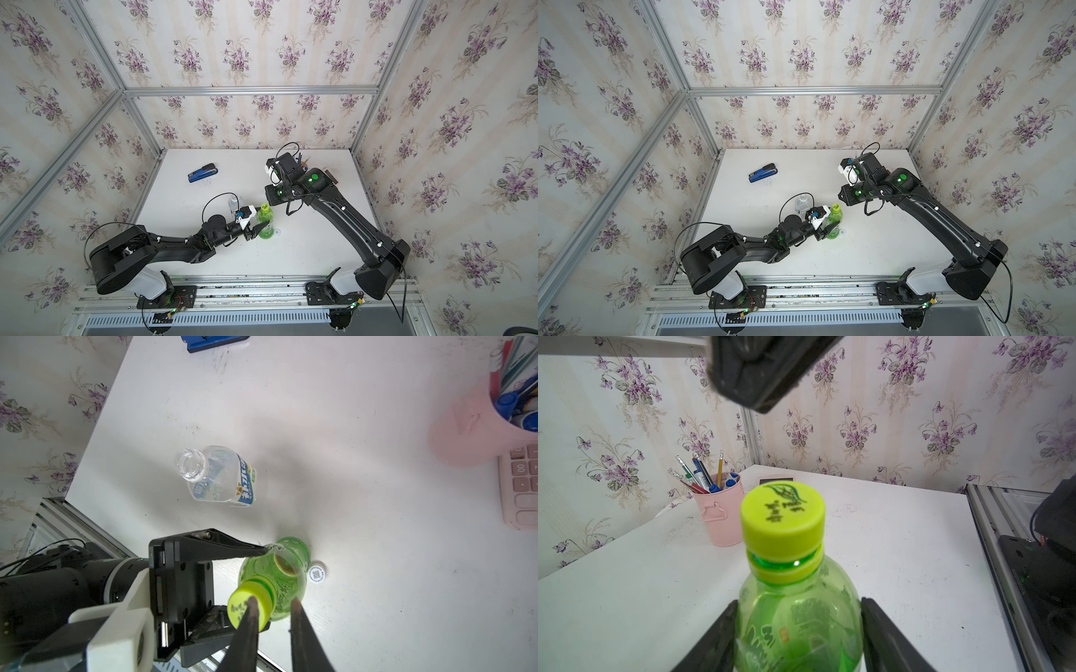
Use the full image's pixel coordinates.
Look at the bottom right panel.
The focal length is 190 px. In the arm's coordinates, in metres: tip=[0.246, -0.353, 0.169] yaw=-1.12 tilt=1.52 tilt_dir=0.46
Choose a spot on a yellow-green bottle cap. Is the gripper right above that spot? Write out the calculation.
Yellow-green bottle cap: at (782, 516)
Going straight down, the gripper lands at: (804, 608)
Gap right in the picture ≈ -0.004 m
Gap up in the picture ≈ -0.005 m, after correcting for the viewing angle (in raw pixels, the point is above the landing spot)
Picture right, in the arm's axes = (cos(yaw), sin(yaw)) = (cos(-1.12), sin(-1.12)) = (0.436, -0.900)
Picture up, in the arm's axes = (-sin(yaw), cos(yaw)) = (0.900, 0.436)
Move = gap right × picture right + gap up × picture up = -0.004 × (0.436, -0.900) + (-0.005) × (0.900, 0.436) = (-0.006, 0.001) m
New position = tip + move = (0.246, -0.353) + (-0.006, 0.001) = (0.240, -0.352) m
Distance to move = √((-0.006)² + 0.001²) = 0.006 m
Lined up (within 0.02 m)? 0.006 < 0.02, so yes
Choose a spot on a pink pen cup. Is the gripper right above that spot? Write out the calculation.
Pink pen cup: at (720, 511)
Going straight down, the gripper lands at: (804, 608)
Gap right in the picture ≈ -0.159 m
Gap up in the picture ≈ 0.232 m
Picture right, in the arm's axes = (cos(yaw), sin(yaw)) = (cos(-1.12), sin(-1.12)) = (0.436, -0.900)
Picture up, in the arm's axes = (-sin(yaw), cos(yaw)) = (0.900, 0.436)
Move = gap right × picture right + gap up × picture up = -0.159 × (0.436, -0.900) + 0.232 × (0.900, 0.436) = (0.139, 0.244) m
New position = tip + move = (0.246, -0.353) + (0.139, 0.244) = (0.385, -0.109) m
Distance to move = √(0.139² + 0.244²) = 0.281 m
Lined up (within 0.02 m)? 0.281 ≥ 0.02, so no
